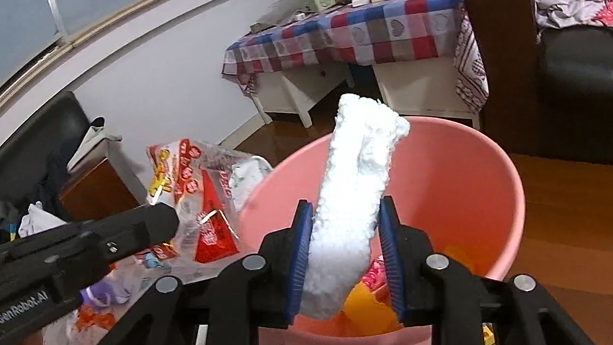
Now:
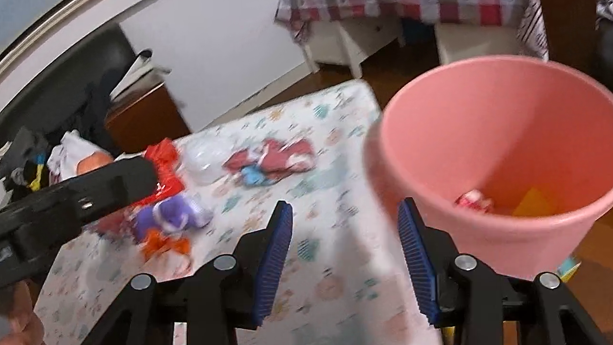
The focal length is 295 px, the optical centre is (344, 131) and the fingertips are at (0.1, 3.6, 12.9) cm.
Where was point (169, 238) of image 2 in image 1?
[95, 313]
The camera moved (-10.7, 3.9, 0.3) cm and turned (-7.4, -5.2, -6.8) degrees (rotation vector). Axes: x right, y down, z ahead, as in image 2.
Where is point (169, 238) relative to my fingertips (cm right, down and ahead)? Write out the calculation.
In image 1: (95, 313)
Lens distortion: too large to triangulate
Depth ≈ 24.1 cm
Right of the camera ≈ -17.4 cm
Down from the camera ≈ 10.6 cm
From the fingertips = (right, down, depth) - fingertips = (-17.4, 10.6, 24.1) - (0.1, 3.6, 12.9) = (-17.5, 7.0, 11.2) cm
Would closing now pinch that exact spot? no
